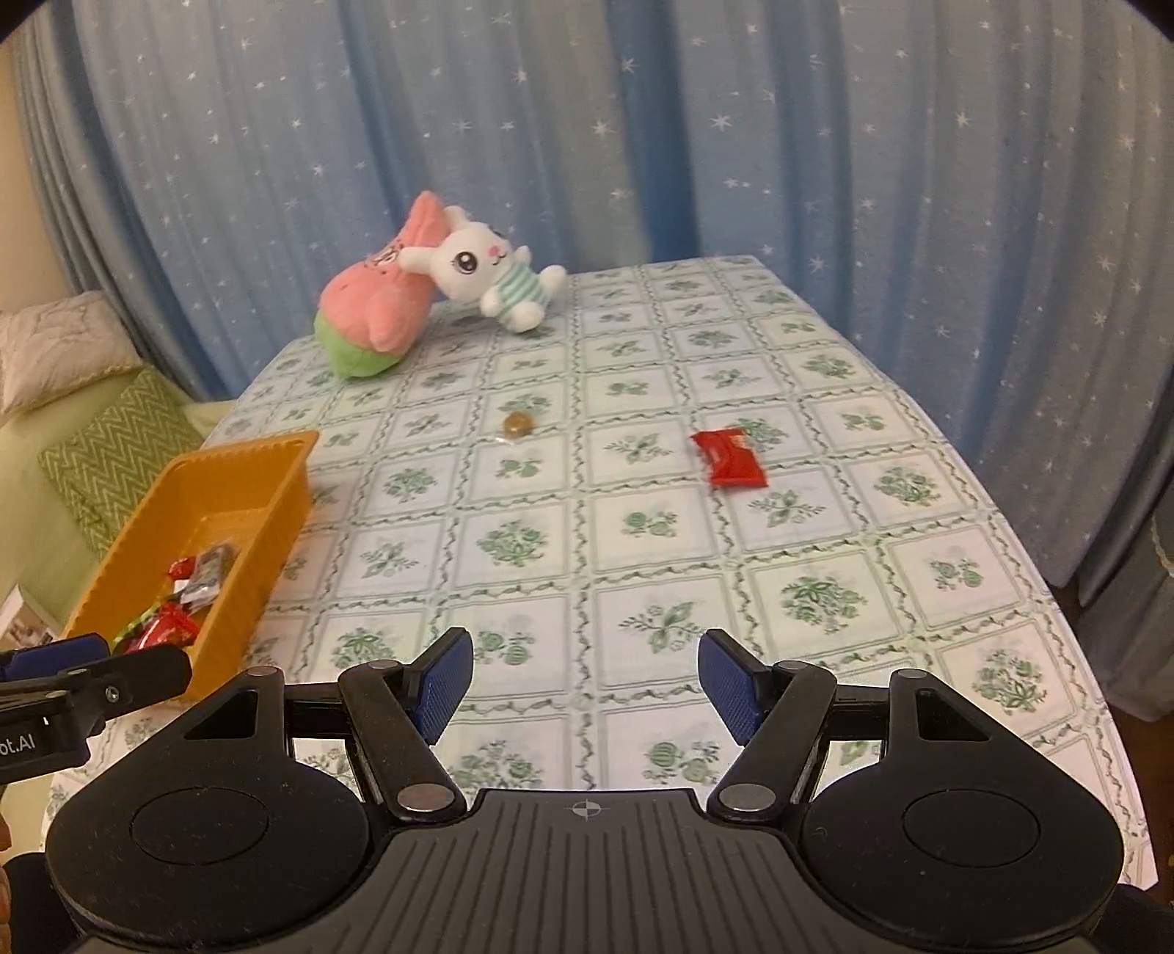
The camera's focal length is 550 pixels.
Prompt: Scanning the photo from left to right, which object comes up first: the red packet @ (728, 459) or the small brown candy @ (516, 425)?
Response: the small brown candy

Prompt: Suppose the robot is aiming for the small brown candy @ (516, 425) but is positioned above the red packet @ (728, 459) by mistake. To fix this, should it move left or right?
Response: left

